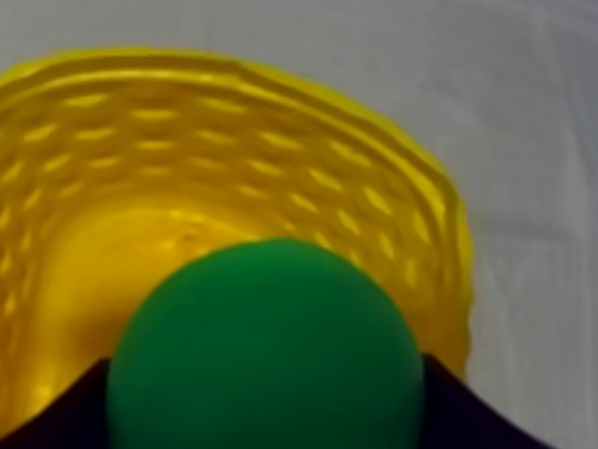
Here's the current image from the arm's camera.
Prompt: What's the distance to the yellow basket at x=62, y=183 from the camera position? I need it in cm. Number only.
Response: 23.2

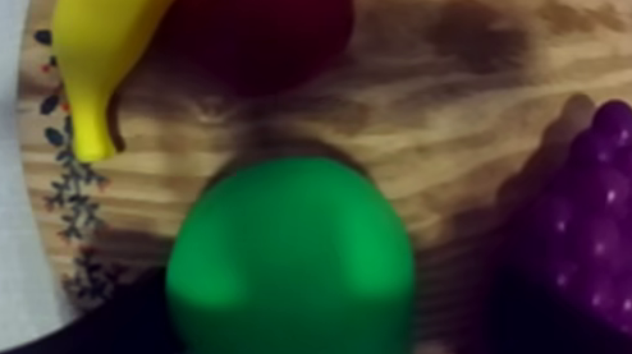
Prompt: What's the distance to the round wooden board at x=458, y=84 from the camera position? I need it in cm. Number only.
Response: 16.0

